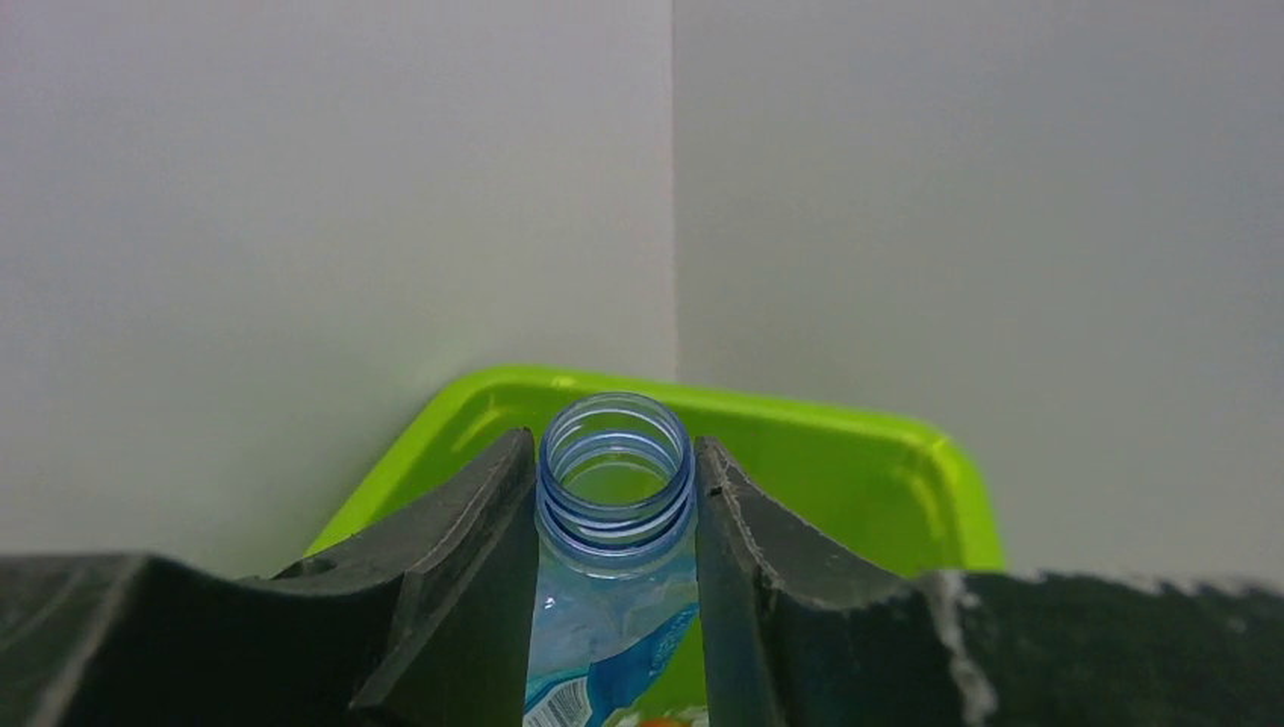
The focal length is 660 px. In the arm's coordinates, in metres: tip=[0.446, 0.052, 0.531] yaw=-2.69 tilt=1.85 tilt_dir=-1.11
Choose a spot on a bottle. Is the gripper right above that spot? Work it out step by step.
Bottle: pixel (617, 597)
Spot straight below the gripper: (616, 445)
Gap right in the image ≈ 0.001 m
Gap up in the image ≈ -0.023 m
Image right, in the arm's axes = (cos(yaw), sin(yaw)) = (cos(-2.69), sin(-2.69)) = (-0.900, -0.436)
Image up, in the arm's axes = (-sin(yaw), cos(yaw)) = (0.436, -0.900)
Move = gap right * image right + gap up * image up = 0.001 * (-0.900, -0.436) + (-0.023) * (0.436, -0.900) = (-0.011, 0.020) m
Target = tip + move = (0.446, 0.052) + (-0.011, 0.020) = (0.435, 0.072) m
Length of the move = sqrt((-0.011)^2 + 0.020^2) = 0.023 m
Lined up (within 0.02 m)? 0.023 >= 0.02, so no
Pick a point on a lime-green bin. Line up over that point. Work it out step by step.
Lime-green bin: pixel (857, 468)
Spot straight below the gripper: (616, 445)
Gap right in the image ≈ 0.126 m
Gap up in the image ≈ 0.154 m (measured in the arm's xy plane; from this camera angle, the point appears below the landing spot)
Image right, in the arm's axes = (cos(yaw), sin(yaw)) = (cos(-2.69), sin(-2.69)) = (-0.900, -0.436)
Image up, in the arm's axes = (-sin(yaw), cos(yaw)) = (0.436, -0.900)
Move = gap right * image right + gap up * image up = 0.126 * (-0.900, -0.436) + 0.154 * (0.436, -0.900) = (-0.046, -0.194) m
Target = tip + move = (0.446, 0.052) + (-0.046, -0.194) = (0.400, -0.142) m
Length of the move = sqrt((-0.046)^2 + (-0.194)^2) = 0.199 m
Lined up to begin with (within 0.02 m)? 0.199 >= 0.02, so no
